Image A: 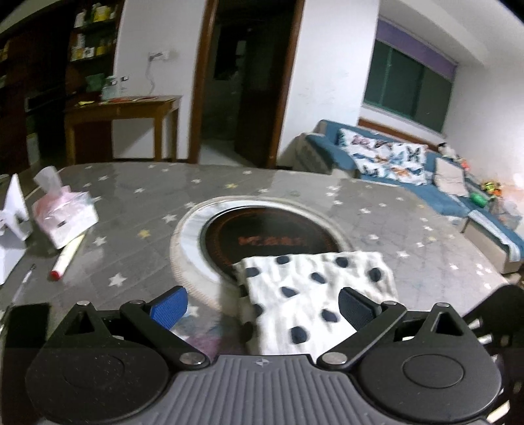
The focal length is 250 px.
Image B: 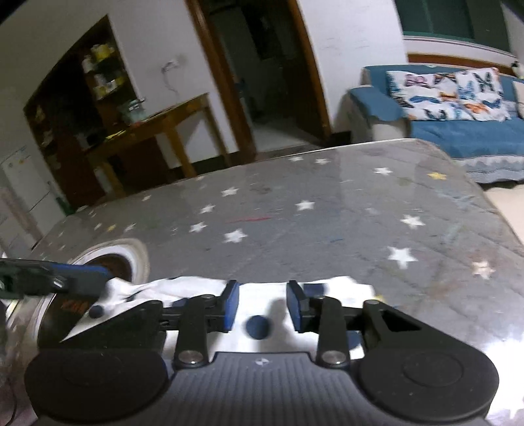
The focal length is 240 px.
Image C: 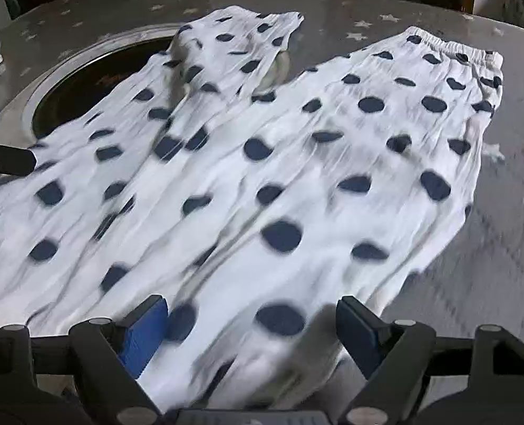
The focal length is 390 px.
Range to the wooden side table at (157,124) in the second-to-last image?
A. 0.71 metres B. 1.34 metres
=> B. 1.34 metres
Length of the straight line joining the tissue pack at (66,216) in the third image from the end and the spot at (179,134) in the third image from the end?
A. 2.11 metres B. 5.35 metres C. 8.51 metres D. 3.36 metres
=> A. 2.11 metres
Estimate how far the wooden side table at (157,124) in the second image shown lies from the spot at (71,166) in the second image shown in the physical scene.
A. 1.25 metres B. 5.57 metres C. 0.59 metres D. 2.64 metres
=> D. 2.64 metres
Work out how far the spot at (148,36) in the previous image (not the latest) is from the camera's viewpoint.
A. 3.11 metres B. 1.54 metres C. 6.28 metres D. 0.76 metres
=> B. 1.54 metres
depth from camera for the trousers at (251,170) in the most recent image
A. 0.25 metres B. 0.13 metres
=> A. 0.25 metres
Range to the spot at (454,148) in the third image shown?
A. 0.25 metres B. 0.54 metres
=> A. 0.25 metres
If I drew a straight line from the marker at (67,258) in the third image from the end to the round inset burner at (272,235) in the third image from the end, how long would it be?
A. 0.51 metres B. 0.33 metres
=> B. 0.33 metres
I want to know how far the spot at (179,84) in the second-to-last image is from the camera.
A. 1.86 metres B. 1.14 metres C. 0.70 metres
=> A. 1.86 metres
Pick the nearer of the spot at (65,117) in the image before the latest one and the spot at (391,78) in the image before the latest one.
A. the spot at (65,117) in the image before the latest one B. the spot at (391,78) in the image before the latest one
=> B. the spot at (391,78) in the image before the latest one
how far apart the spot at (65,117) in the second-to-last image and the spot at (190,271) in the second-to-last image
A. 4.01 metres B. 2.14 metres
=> A. 4.01 metres
